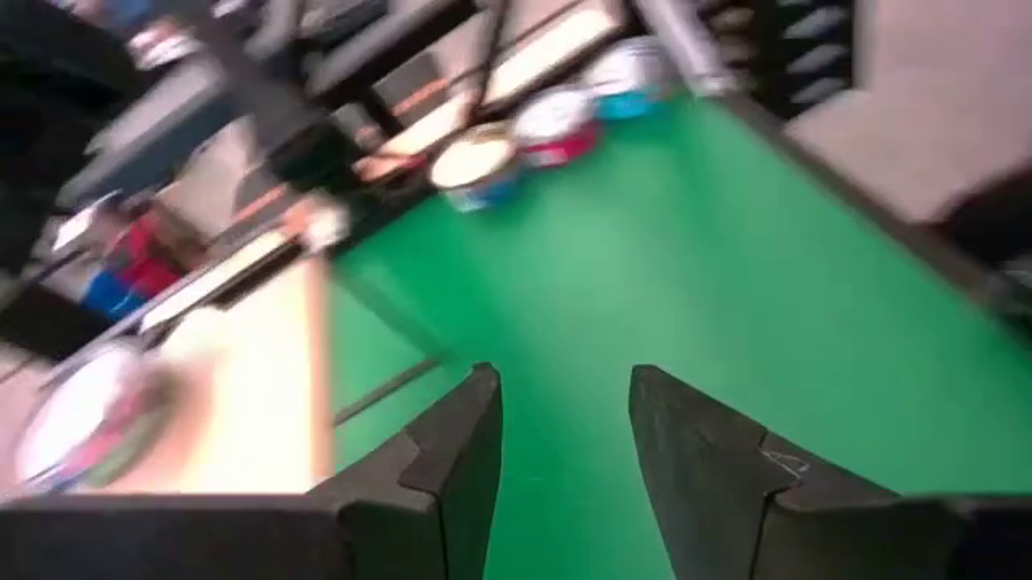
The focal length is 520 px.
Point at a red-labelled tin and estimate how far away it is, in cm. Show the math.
Position in the image: (557, 129)
Opposite edges: (520, 145), (593, 108)
Size in pixels = sqrt((593 - 520)^2 + (145 - 108)^2) = 82 px
True size ≈ 7.8 cm
Distance = focal length * true size / size in pixels = 520 * 7.8 / 82 = 49.5 cm
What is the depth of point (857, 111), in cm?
138.0
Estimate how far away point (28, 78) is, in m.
0.208
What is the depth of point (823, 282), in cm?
32.3
